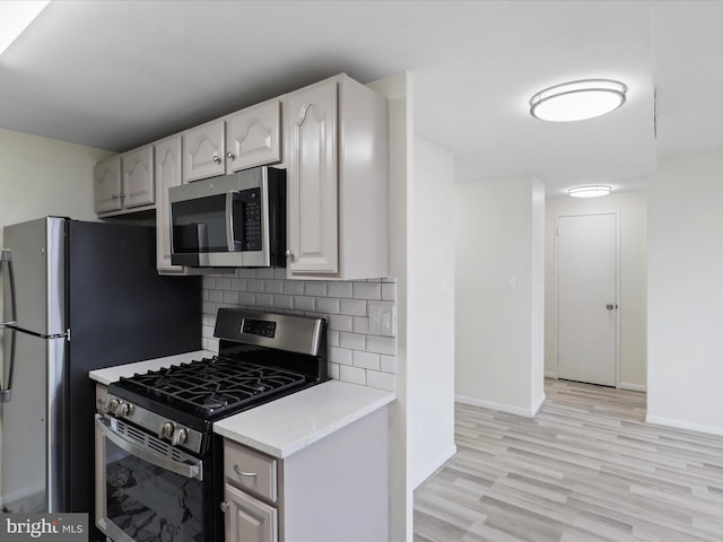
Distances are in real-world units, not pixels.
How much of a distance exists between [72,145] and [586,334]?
5.55 metres

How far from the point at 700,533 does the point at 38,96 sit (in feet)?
13.6

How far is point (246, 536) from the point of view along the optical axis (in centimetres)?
140

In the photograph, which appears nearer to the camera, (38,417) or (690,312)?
(38,417)

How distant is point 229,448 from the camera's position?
1442mm

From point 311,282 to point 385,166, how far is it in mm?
716

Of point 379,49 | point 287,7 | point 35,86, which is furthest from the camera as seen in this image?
point 35,86

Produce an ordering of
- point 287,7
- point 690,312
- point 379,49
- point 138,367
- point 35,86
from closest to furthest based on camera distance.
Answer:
point 287,7
point 379,49
point 35,86
point 138,367
point 690,312

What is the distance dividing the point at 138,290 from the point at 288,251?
3.74 ft

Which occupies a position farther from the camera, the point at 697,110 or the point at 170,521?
the point at 697,110

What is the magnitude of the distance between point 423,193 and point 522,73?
1023 mm

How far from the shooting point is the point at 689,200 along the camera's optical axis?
136 inches

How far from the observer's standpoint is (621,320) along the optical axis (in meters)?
4.87

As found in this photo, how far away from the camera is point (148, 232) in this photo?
2367 mm

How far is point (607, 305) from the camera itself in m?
4.93

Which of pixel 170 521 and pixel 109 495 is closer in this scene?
pixel 170 521

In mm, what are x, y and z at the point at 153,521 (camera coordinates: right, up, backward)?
(-865, -1039, -1684)

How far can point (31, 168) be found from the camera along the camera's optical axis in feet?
8.26

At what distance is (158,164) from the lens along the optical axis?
91.3 inches

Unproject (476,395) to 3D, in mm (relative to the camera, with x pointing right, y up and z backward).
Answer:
(1185, -1290, -4191)

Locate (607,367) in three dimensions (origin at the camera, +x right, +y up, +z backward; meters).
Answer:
(2.99, -1.18, -4.94)

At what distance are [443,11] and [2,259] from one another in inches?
106

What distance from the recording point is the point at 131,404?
5.77 feet
